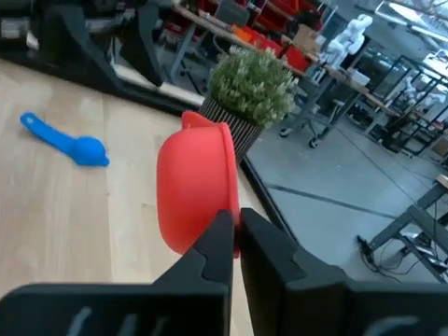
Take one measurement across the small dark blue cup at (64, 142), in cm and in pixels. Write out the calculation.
Physical size ≈ 12.3 cm
Endpoints: (24, 126), (108, 160)
Size in the image = √((108 − 24)² + (160 − 126)²) = 91 px
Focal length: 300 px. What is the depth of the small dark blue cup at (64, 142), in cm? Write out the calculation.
Distance = focal length × physical size ÷ size in the image = 300 × 12.3 ÷ 91 = 40.5 cm
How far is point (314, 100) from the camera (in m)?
3.611
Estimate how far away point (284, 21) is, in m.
4.163
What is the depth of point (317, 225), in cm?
250.6
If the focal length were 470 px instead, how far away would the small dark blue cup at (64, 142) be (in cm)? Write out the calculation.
Distance = focal length × physical size ÷ size in the image = 470 × 12.3 ÷ 91 = 63.5 cm
